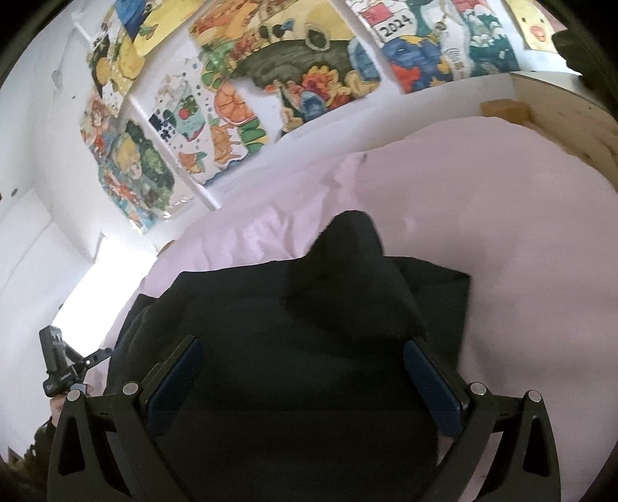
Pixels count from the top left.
Looking through the camera, the surface at [400, 97] is about 0.311 m away.
Out of the surface at [107, 263] and the surface at [462, 104], closest to the camera is the surface at [462, 104].
From where the picture was taken, the surface at [196, 141] is about 0.475 m away.
Of the pair the surface at [445, 390] and the surface at [468, 337], the one farther out is the surface at [468, 337].
Seen from the camera, the surface at [237, 112] lies at a depth of 0.408 m.
